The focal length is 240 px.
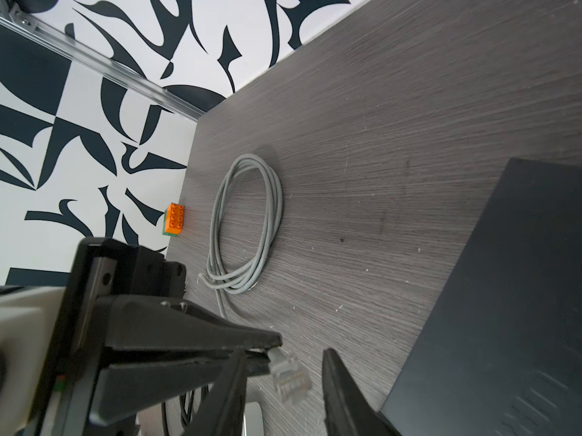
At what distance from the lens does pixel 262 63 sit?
48.0cm

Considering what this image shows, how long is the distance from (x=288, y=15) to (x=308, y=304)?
38.9cm

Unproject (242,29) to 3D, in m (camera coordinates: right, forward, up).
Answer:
(-0.083, 0.417, 0.301)

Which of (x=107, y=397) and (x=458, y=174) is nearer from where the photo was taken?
(x=107, y=397)

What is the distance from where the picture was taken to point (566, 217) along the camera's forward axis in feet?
0.382

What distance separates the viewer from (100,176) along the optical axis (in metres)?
0.609

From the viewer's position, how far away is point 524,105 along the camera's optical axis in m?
0.157

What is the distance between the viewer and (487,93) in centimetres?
17.4

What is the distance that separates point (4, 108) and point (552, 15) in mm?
843

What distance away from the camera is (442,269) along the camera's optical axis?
169 mm

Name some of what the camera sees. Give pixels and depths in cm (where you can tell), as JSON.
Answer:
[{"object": "loose coil", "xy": [248, 222], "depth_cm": 36.9}, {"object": "clear plug", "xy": [290, 377]}]

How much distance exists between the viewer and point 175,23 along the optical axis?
17.28 inches

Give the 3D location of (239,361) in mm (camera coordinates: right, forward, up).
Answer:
(-18, 82, -45)

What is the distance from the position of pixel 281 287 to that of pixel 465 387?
0.186 meters

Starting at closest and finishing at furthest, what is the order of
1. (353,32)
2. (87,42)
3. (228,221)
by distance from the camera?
(353,32)
(228,221)
(87,42)

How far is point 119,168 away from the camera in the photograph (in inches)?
24.90

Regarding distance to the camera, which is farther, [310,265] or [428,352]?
[310,265]

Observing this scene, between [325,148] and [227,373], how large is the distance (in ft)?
0.806
